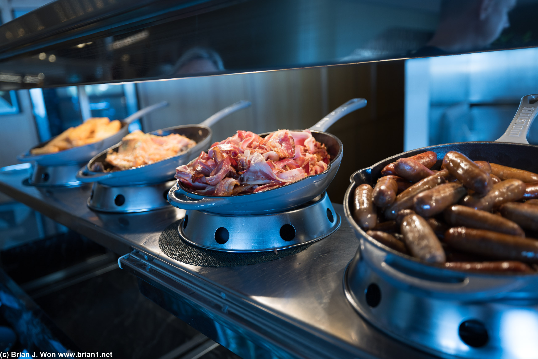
For the browned sausage located at (489,266) versus the pile of bacon located at (254,163), the deeper object is the pile of bacon.
From the viewpoint of this photo, the surface at (506,193) is 21.5 inches away.
Between the pan with bacon located at (262,169) and the round metal stand located at (262,227), the distance is 3.6 inches.
The distance of the pile of bacon located at (254,163) from the cast iron skillet located at (276,194) is about 2.8 inches.
